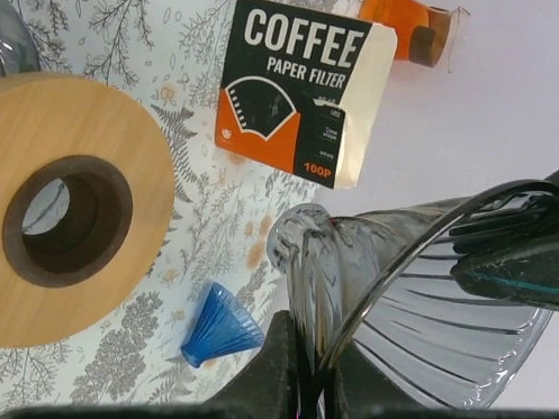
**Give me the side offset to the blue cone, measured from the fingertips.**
10.8 cm left.

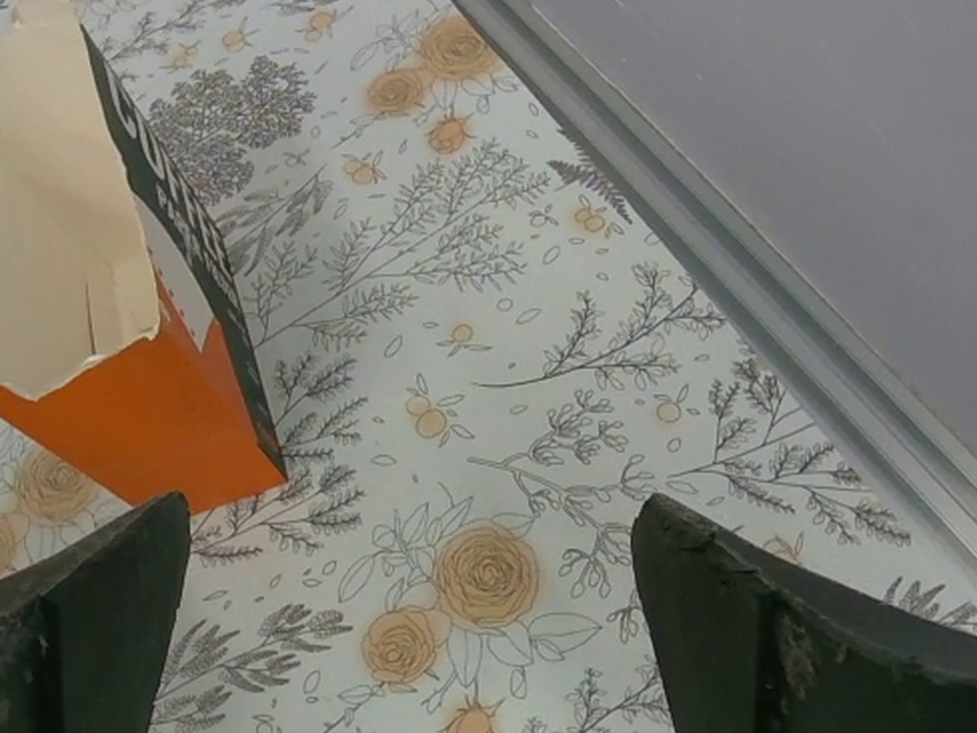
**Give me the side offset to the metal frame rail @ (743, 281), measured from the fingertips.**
14.2 cm right.

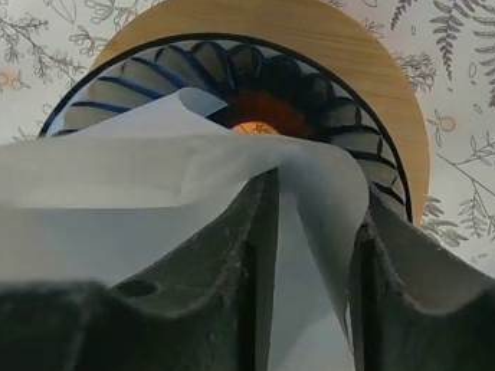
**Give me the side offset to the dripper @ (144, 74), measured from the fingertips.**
4.3 cm left.

